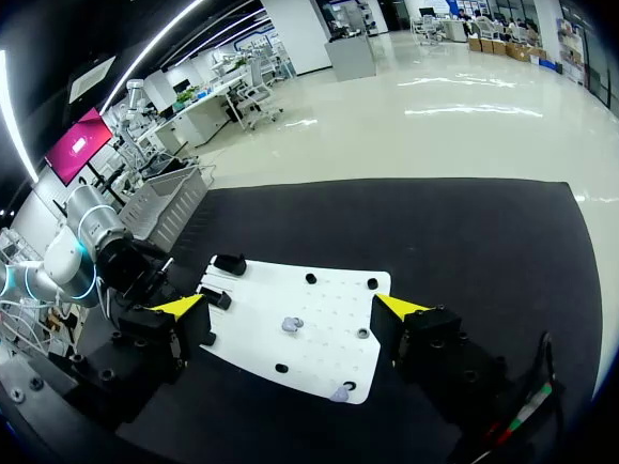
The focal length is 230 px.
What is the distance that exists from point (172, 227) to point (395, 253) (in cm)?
47.1

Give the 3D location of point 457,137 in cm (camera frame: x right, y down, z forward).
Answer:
(124.5, -76.2, 147.0)

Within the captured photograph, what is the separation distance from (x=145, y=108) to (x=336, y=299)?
3.214 m

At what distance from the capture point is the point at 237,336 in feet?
0.892

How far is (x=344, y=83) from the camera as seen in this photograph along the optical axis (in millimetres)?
3090

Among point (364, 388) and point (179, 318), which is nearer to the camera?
point (179, 318)

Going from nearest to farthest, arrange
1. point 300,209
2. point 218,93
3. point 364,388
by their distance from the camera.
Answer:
1. point 364,388
2. point 300,209
3. point 218,93

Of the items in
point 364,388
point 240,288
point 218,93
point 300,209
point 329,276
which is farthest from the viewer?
point 218,93

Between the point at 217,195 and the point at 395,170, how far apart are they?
1.329 m

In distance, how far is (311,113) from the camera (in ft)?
8.668

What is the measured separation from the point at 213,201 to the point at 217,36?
22.213 ft

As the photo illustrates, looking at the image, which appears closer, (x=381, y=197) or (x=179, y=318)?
(x=179, y=318)

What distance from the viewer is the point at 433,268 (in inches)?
9.73

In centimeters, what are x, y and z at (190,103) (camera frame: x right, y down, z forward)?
(-217.8, -237.4, 326.8)

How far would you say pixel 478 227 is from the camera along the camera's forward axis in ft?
0.824

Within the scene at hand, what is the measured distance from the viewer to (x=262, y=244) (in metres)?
0.372

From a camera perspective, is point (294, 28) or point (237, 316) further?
point (294, 28)

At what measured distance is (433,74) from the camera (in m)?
2.441

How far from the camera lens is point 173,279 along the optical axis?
39.1 centimetres

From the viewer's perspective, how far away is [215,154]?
2.925 m

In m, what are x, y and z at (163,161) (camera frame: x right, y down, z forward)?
(-1.591, -0.750, 2.006)

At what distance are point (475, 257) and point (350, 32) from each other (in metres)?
4.176

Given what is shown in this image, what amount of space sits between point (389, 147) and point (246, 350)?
5.957ft
